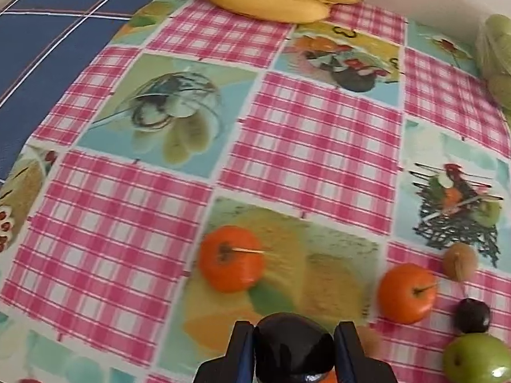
Question: Is the green fruit at column 478, row 362 located up or down from the orange at column 230, row 260, as seen in the picture?
Answer: Down.

Question: Across the image, toward the green fruit at column 478, row 362, which way does the orange at column 230, row 260 need to go? Left or right?
Answer: Right.

Question: Please say whether the orange at column 230, row 260 is too wide for gripper fingers that open to 2 in. Yes or no?
Answer: No.

